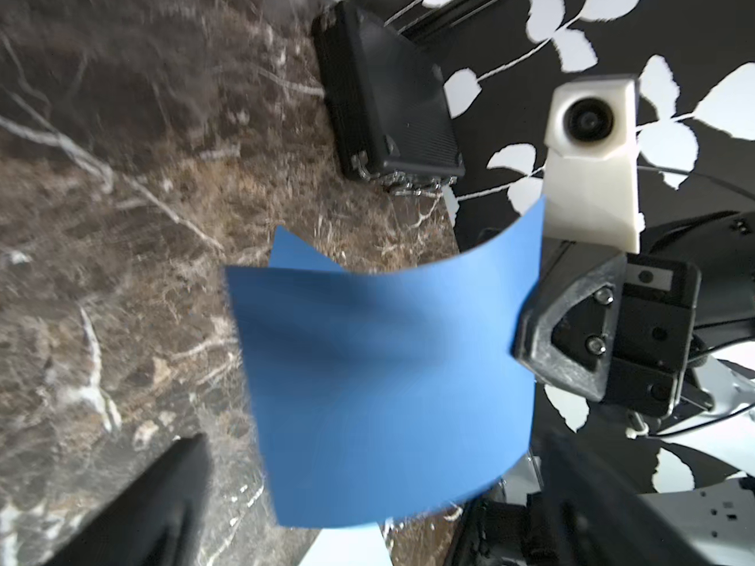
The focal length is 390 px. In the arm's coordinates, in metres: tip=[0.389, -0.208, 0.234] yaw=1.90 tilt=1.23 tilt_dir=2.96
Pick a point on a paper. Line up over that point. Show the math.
Paper: pixel (345, 562)
Going straight down, the gripper lands at: (53, 456)
Error right in the image ≈ 0.255 m
Error up in the image ≈ -0.082 m
Image right, in the arm's axes = (cos(yaw), sin(yaw)) = (cos(1.90), sin(1.90)) = (-0.323, 0.946)
Image up, in the arm's axes = (-sin(yaw), cos(yaw)) = (-0.946, -0.323)
Move = error right · image right + error up · image up = 0.255 · (-0.323, 0.946) + (-0.082) · (-0.946, -0.323) = (-0.005, 0.268) m
New position = tip + move = (0.389, -0.208) + (-0.005, 0.268) = (0.384, 0.060) m
Length of the move = √((-0.005)² + 0.268²) = 0.268 m
Lined up before moving (within 0.02 m)? 0.268 ≥ 0.02, so no
